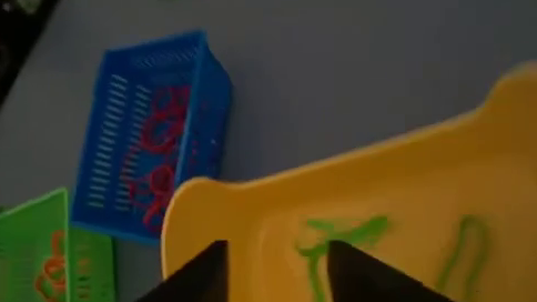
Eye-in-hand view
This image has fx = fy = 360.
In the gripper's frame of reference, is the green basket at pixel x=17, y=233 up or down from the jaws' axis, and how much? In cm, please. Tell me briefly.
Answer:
Go 12 centimeters down.
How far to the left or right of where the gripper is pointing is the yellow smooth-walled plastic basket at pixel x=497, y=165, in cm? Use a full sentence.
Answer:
Laterally, the yellow smooth-walled plastic basket at pixel x=497, y=165 lies away from the gripper tips by 12 centimeters right.
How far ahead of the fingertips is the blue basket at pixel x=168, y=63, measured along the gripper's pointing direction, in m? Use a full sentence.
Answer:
Along the tool axis, the blue basket at pixel x=168, y=63 sits beyond the tool tip by 0.22 meters.
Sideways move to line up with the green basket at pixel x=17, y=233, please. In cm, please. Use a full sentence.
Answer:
Measured left/right from the fingertips, the green basket at pixel x=17, y=233 sits 26 centimeters left.
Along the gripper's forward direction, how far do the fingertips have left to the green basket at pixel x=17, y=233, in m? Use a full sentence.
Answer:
Projected onto the approach axis, the distance from the fingertips to the green basket at pixel x=17, y=233 comes to 0.24 meters.
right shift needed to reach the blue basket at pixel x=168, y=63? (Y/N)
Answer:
N
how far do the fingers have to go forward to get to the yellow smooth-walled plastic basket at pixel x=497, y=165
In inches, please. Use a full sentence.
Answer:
Depth-wise, along the approach, the yellow smooth-walled plastic basket at pixel x=497, y=165 lies in front of the fingers by 3 inches.
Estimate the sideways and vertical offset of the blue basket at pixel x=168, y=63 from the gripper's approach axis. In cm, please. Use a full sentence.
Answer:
It's 8 centimeters left and 5 centimeters up in the gripper's frame.
